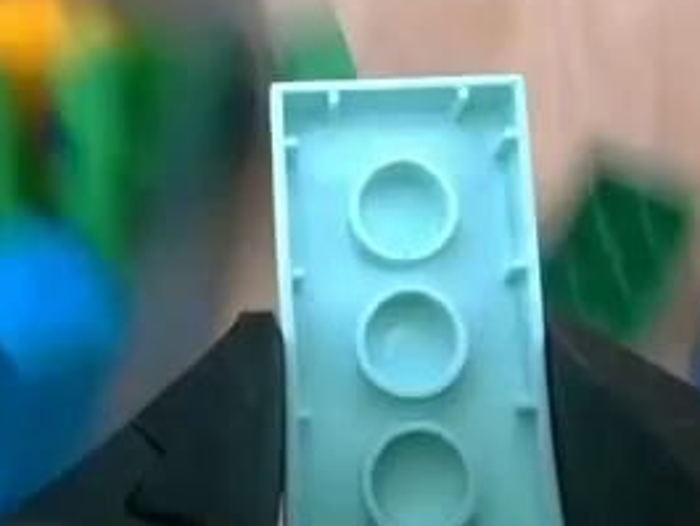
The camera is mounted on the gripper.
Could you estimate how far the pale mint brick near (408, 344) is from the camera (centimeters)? 10.5
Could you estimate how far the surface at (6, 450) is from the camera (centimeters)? 18.6
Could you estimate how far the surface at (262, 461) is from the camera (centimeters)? 8.3
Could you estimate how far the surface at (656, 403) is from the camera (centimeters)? 8.0
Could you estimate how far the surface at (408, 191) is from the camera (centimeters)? 11.1
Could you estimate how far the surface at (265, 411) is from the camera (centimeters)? 8.5
